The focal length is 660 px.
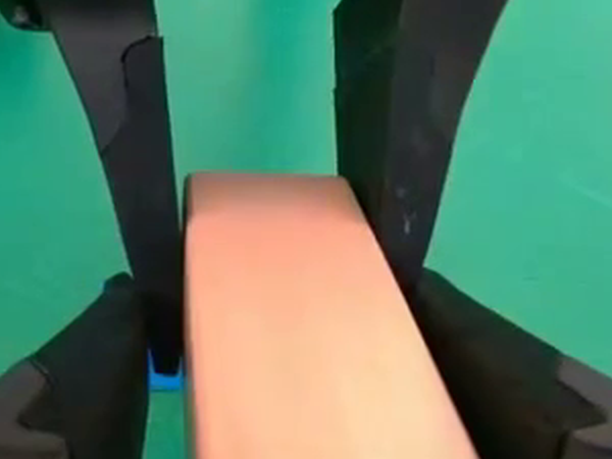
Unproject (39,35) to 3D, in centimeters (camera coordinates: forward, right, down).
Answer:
(32.2, -14.0, -10.2)

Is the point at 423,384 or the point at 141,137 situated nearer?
the point at 423,384

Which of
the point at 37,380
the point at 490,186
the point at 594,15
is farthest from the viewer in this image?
the point at 594,15

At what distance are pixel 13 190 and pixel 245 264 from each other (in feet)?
0.717

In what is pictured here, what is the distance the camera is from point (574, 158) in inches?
12.04

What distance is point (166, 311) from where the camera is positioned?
0.108 metres

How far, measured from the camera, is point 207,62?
0.323 metres

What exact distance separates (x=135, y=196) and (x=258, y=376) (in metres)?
0.044

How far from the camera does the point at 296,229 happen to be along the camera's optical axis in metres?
0.104

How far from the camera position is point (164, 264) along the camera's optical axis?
0.355 ft

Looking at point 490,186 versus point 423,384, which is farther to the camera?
point 490,186

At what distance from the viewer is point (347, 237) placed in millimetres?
102

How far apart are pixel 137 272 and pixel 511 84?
10.38 inches

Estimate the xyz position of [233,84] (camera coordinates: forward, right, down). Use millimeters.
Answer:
(316, -36, -71)

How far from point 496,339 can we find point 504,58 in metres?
0.281

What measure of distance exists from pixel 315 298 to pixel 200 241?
0.020m

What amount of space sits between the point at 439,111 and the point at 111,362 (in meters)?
0.067

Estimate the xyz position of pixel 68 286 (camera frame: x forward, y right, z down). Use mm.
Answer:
(252, -95, 23)

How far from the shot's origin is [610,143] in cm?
31.2

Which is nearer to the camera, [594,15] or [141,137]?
[141,137]

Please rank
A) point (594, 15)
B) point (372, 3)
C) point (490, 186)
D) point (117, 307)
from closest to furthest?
point (117, 307) < point (372, 3) < point (490, 186) < point (594, 15)

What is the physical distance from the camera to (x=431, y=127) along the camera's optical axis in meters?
0.111

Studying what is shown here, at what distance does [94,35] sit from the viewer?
0.100 m
